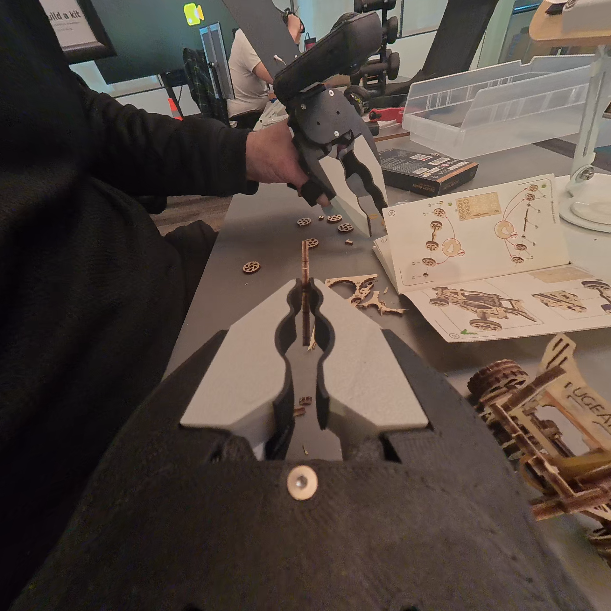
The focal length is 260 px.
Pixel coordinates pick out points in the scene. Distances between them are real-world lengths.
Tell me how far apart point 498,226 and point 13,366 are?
382mm

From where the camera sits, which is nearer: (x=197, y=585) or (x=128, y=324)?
(x=197, y=585)

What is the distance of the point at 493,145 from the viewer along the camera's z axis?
46.2 cm

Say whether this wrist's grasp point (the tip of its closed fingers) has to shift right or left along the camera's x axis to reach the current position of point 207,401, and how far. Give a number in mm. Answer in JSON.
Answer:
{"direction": "left", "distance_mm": 27}

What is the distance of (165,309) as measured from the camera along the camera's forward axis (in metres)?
0.262

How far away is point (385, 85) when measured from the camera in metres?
0.988

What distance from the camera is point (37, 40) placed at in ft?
0.591

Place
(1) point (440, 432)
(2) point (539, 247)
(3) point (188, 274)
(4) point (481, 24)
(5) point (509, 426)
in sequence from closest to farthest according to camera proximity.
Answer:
(1) point (440, 432)
(5) point (509, 426)
(2) point (539, 247)
(3) point (188, 274)
(4) point (481, 24)

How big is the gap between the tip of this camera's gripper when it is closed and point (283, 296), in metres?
0.042

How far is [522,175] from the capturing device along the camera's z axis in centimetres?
39.1

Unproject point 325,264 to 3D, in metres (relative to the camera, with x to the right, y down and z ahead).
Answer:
(0.024, -0.049, 0.307)

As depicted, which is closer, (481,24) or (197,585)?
(197,585)

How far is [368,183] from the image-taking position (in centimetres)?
30.9

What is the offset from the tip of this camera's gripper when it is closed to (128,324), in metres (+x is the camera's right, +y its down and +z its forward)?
(-0.147, 0.030, 0.060)

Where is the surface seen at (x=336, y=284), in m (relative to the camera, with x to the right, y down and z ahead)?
(0.033, -0.022, 0.278)

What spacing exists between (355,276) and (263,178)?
18.5cm

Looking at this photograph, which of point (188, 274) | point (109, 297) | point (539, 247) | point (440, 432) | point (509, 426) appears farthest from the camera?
point (188, 274)

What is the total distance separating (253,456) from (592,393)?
0.126 meters

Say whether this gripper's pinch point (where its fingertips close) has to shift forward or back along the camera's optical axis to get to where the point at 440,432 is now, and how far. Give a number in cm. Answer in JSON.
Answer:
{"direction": "back", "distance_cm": 9.0}

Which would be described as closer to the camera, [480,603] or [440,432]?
[480,603]

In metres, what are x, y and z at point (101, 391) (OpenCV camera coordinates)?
(-0.147, 0.062, 0.185)

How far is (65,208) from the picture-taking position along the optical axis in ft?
0.631

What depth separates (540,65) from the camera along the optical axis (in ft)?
1.759

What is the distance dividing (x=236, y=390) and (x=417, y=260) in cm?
23.1

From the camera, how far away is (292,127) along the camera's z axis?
273 millimetres

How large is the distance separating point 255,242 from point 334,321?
0.988 feet

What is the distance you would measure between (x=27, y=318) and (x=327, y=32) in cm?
538.8
